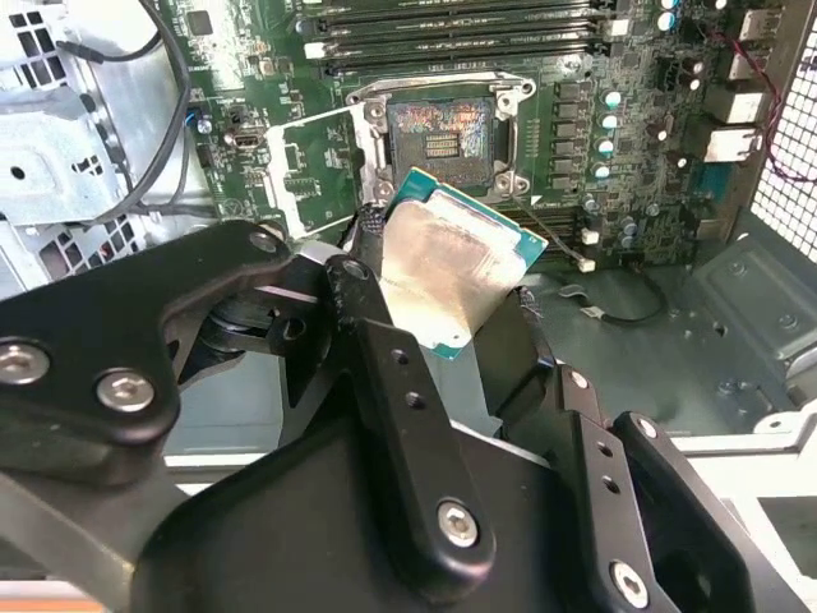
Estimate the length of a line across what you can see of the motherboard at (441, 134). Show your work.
Actual span ~ 30.3 cm
Edge pixels: (197, 134), (761, 134)
Span in pixels = 761 - 197 = 564 px
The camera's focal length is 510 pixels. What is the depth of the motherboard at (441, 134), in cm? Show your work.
Depth = focal length * actual span / span in pixels = 510 * 30.3 / 564 = 27.4 cm
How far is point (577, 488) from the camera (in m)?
0.081
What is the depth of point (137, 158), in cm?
31.3
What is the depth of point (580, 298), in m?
0.322
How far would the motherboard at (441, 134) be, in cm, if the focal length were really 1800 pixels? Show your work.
Depth = focal length * actual span / span in pixels = 1800 * 30.3 / 564 = 96.7 cm
